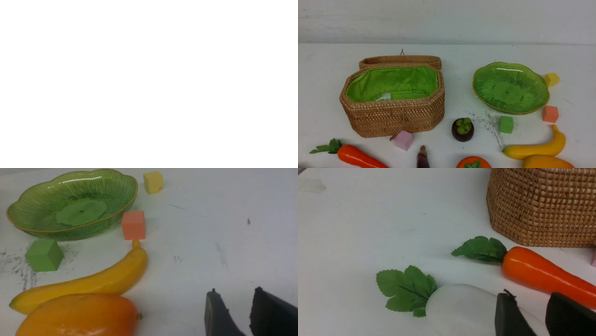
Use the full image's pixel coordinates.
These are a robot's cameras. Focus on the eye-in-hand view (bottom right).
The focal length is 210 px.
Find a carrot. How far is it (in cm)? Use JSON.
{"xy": [542, 275], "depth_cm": 24.7}
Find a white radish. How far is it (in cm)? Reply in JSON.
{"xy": [458, 305], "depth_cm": 23.0}
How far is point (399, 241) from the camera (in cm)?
31.1
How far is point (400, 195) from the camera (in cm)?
40.8
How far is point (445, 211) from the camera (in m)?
0.376
